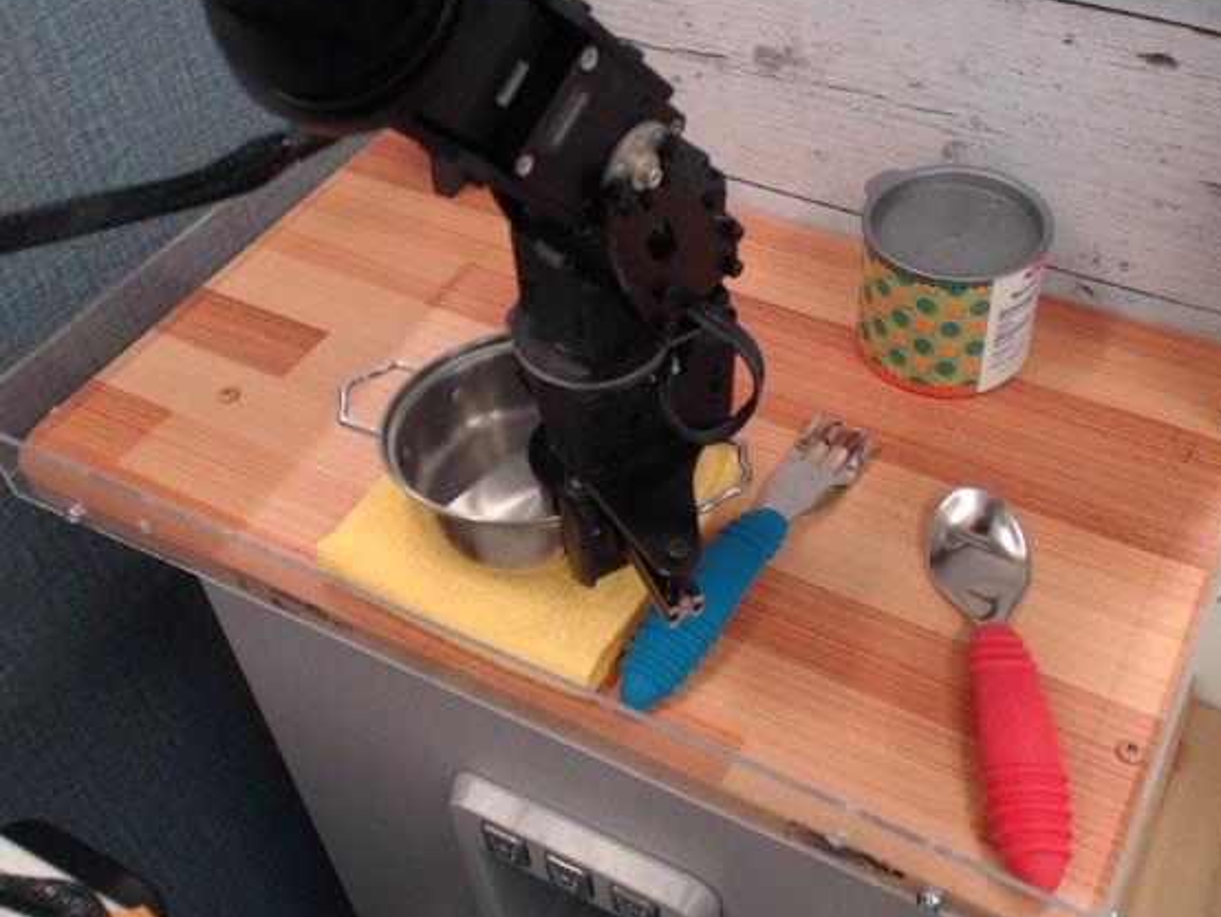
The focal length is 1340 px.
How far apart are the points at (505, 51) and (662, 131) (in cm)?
5.0
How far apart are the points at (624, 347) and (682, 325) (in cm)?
1.9
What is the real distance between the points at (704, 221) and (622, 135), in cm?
4.1
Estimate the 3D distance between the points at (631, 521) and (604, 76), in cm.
13.7
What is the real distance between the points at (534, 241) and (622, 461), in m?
0.08
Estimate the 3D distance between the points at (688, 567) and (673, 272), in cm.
8.3
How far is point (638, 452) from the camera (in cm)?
36.2
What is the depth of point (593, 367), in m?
0.32
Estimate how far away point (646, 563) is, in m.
0.36
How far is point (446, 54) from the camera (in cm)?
19.6
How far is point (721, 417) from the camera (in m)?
0.37
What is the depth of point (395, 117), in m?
0.20
